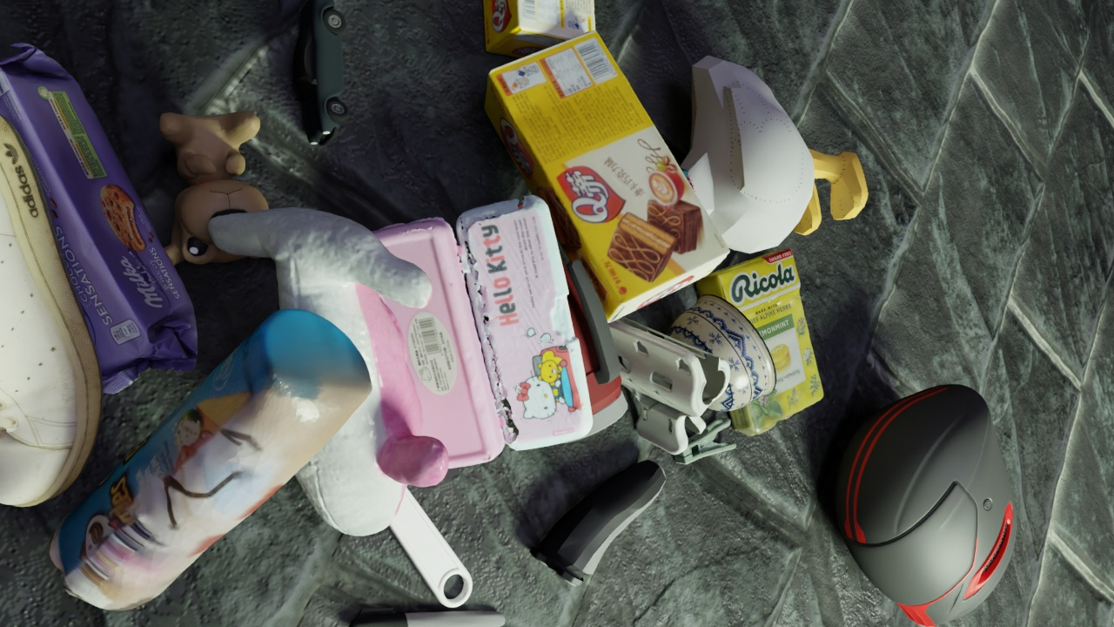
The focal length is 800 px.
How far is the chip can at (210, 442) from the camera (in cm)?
47.0
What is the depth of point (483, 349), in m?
0.60
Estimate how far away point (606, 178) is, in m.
0.65
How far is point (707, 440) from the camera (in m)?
0.81
